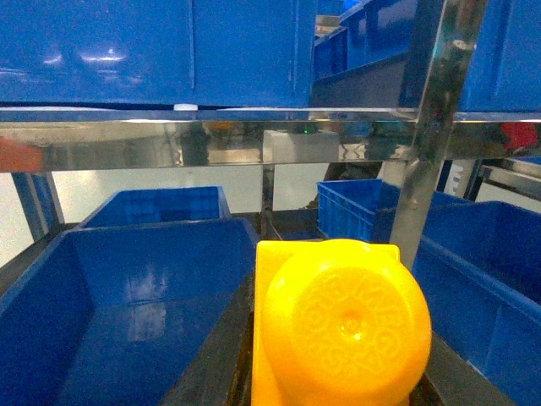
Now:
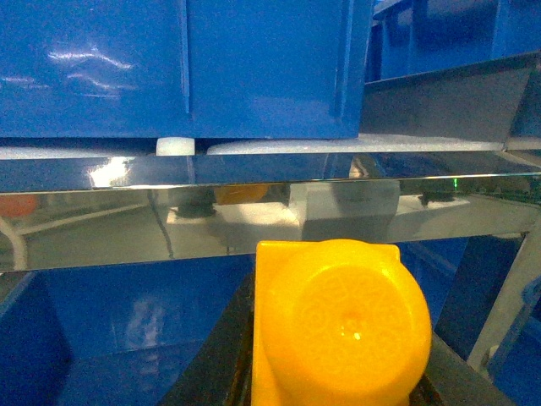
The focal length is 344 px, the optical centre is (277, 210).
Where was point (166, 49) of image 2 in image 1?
[179, 46]
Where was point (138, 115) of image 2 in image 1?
[161, 88]
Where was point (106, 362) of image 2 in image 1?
[122, 311]
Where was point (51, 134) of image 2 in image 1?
[106, 100]
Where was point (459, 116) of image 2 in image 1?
[383, 93]
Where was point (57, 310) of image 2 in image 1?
[82, 266]
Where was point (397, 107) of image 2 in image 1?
[350, 92]
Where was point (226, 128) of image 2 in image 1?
[218, 98]
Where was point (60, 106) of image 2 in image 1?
[113, 83]
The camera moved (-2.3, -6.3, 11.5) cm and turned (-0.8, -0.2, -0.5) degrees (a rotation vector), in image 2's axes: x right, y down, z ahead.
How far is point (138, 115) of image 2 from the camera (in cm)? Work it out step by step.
Same point in image 1: (161, 88)
Lens distortion: small
Without the rotation = (161, 88) rotated by (0.8, 0.2, 0.5) degrees = (163, 82)
Shift in y = 82 - 115 = -33 px
Pixels from centre = 82 - 210 = -128 px
Depth = (focal length · move down - pixels from centre · move ahead) / shift = (344 · (-6.3) - (-128) · 11.5) / (-33) = (-2167.2 - (-1472)) / (-33) = -695.2 / (-33) = 21.1 cm
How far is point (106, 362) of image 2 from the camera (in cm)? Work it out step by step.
Same point in image 1: (122, 311)
Lens distortion: small
Without the rotation = (122, 311) rotated by (0.8, 0.2, 0.5) degrees = (123, 304)
Shift in y = 304 - 362 = -58 px
Pixels from centre = 304 - 210 = 94 px
Depth = (focal length · move down - pixels from centre · move ahead) / shift = (344 · (-6.3) - 94 · 11.5) / (-58) = (-2167.2 - 1081) / (-58) = -3248.2 / (-58) = 56.0 cm
